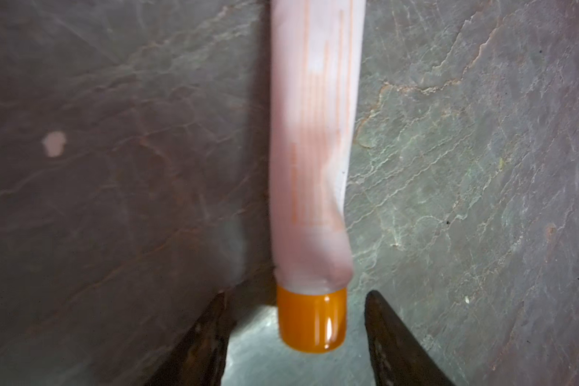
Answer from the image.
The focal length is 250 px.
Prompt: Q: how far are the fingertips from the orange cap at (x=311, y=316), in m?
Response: 0.010m.

